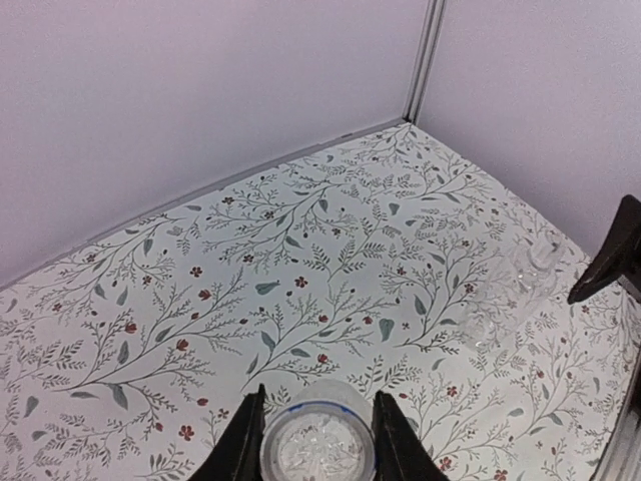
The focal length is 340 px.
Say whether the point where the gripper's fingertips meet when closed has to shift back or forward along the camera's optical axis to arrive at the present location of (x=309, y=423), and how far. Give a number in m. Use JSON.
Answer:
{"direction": "back", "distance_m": 0.019}

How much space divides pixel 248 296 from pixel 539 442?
1.368 feet

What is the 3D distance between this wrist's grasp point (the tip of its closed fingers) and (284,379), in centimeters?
28.5

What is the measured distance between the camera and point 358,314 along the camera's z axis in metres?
0.421

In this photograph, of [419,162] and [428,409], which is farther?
[419,162]

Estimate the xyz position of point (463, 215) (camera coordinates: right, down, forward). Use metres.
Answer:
(0.259, -0.035, 0.568)

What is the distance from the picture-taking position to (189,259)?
1.492 ft

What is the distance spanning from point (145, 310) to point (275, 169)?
1.100ft

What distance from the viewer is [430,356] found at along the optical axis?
38.6cm

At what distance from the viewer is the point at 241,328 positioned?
392 millimetres

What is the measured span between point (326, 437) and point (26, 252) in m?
0.554

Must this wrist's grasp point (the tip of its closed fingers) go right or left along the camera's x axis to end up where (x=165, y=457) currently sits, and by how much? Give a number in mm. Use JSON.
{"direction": "left", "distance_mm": 156}

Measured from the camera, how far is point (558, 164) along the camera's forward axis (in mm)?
579

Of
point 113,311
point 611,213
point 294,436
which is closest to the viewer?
point 294,436

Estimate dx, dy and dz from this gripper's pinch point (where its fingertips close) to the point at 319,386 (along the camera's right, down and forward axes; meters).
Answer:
(0.003, 0.114, 0.259)

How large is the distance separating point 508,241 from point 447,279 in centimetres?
17.1

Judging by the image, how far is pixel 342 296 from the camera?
43.8cm

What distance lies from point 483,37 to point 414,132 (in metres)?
0.279

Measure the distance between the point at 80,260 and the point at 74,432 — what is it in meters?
0.257

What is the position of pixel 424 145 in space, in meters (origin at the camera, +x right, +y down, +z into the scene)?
(0.238, -0.200, 0.717)

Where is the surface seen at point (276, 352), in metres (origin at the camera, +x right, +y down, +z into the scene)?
(-0.046, 0.134, 0.377)

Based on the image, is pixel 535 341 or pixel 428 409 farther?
pixel 535 341

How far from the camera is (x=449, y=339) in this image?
1.322 ft

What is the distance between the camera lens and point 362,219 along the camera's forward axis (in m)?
0.538

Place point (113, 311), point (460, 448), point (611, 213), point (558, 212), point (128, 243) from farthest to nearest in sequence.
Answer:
point (558, 212) > point (611, 213) > point (128, 243) > point (113, 311) > point (460, 448)

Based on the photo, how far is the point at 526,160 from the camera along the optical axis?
25.17 inches

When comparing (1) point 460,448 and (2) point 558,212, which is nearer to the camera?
(1) point 460,448
